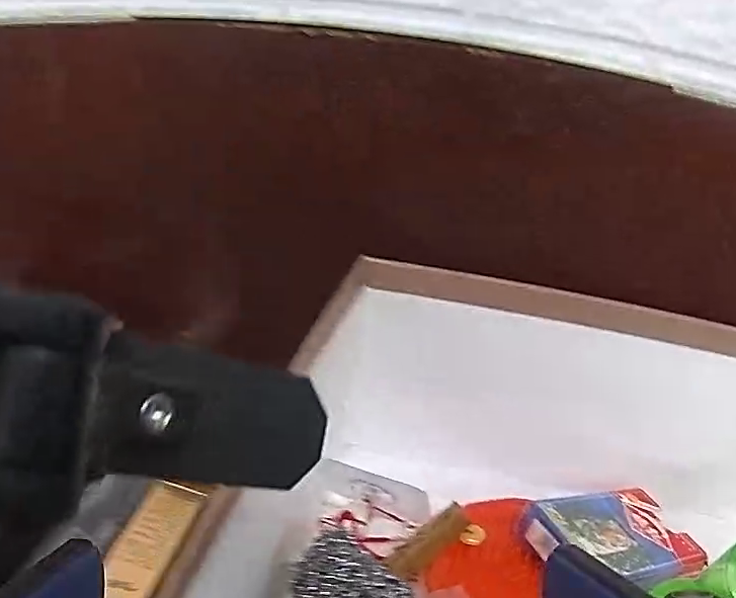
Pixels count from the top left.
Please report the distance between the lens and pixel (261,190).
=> I'd estimate 39.0 cm.
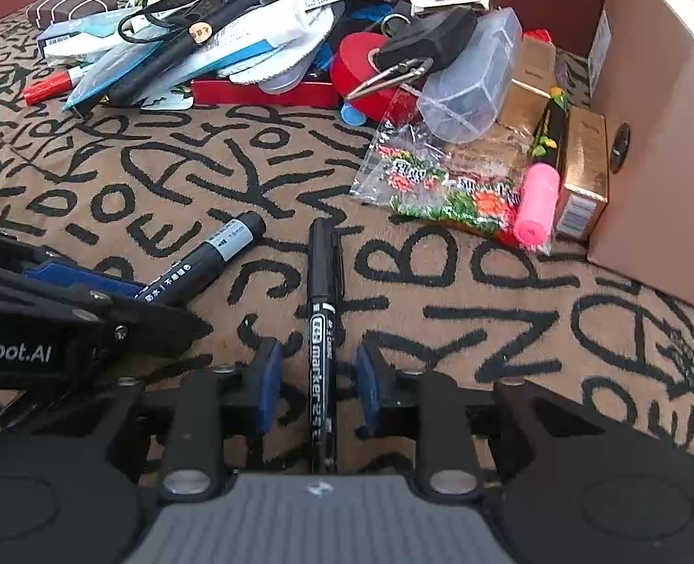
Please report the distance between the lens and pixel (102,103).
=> I'd estimate 27.3 cm.
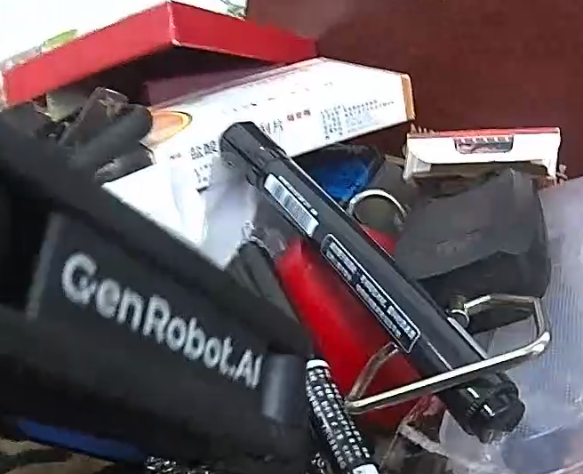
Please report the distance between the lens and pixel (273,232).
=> I'd estimate 20.9 cm.
